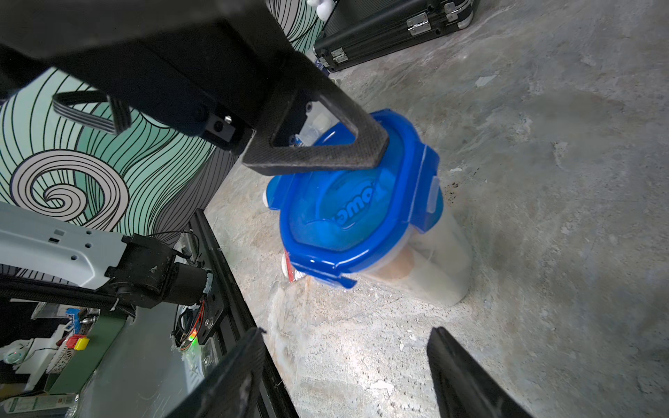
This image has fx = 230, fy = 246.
The distance from the camera to the point at column 484, row 358 exceeds that to the point at column 176, row 63 by 8 centimetres.
Comparing the point at column 538, row 151 and the blue lid at pixel column 362, row 203, the more distant object is the point at column 538, row 151.
The estimated depth of the point at column 77, row 135 from the camera is 50 centimetres.
The point at column 128, row 230 is at a depth of 61 centimetres.
